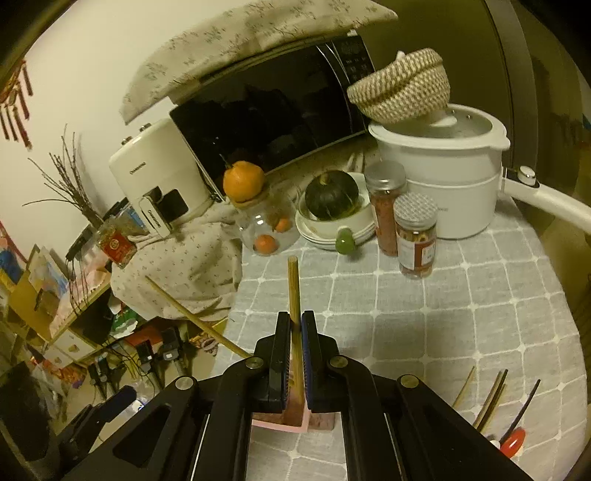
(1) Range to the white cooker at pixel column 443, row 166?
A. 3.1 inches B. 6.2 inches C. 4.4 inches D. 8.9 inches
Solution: D. 8.9 inches
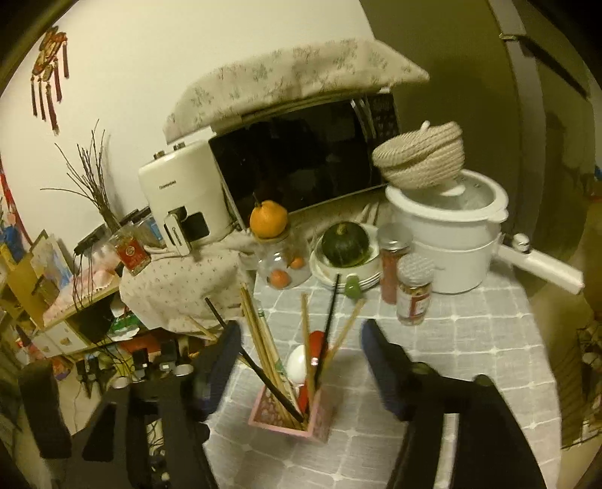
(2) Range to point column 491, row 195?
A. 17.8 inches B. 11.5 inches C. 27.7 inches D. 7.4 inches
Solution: B. 11.5 inches
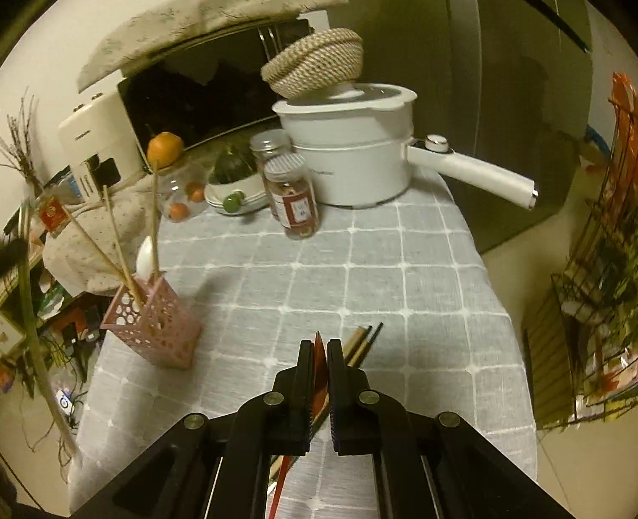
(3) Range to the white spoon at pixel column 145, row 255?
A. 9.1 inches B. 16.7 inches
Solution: A. 9.1 inches
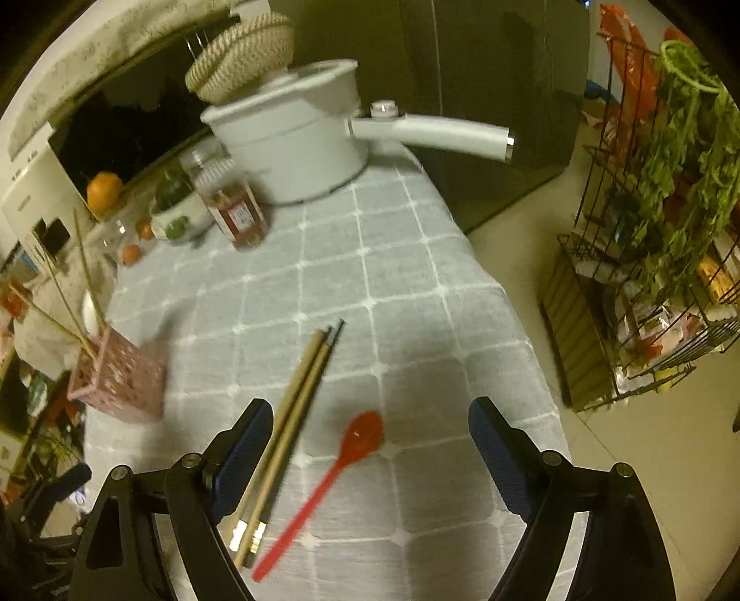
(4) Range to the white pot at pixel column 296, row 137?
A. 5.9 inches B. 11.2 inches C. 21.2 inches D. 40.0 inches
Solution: B. 11.2 inches
